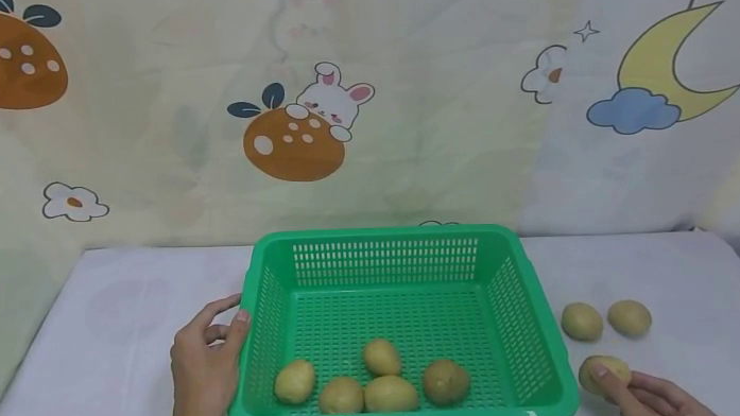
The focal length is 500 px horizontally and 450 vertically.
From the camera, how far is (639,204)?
785mm

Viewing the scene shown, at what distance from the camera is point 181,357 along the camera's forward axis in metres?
0.53

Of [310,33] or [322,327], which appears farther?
[322,327]

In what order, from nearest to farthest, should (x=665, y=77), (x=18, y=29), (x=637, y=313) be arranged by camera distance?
(x=18, y=29) → (x=665, y=77) → (x=637, y=313)

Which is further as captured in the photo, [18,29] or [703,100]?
[703,100]

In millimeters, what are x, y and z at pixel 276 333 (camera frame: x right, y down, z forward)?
(-118, 172, 648)

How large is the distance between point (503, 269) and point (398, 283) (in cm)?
15.4

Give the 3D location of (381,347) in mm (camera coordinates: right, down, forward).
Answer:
(12, 181, 620)

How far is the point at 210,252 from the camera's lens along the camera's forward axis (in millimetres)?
820

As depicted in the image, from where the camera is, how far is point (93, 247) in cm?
78.2

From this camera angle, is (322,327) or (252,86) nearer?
(252,86)

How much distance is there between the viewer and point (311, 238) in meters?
0.68

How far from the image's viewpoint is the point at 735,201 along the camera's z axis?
0.76 metres

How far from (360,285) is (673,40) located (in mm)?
523

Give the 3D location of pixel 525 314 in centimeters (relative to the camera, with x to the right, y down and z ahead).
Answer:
(18.1, 13.5, 61.0)

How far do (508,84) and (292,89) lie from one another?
0.854 ft

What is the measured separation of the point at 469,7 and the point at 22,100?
51.2 centimetres

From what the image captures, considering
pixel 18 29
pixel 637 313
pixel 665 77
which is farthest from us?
pixel 637 313

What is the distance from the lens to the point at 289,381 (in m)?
0.60

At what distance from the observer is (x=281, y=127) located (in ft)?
2.01

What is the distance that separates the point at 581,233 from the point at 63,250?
2.638 ft

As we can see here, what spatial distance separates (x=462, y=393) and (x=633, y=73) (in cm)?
45.9

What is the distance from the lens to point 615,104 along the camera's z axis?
0.62 meters
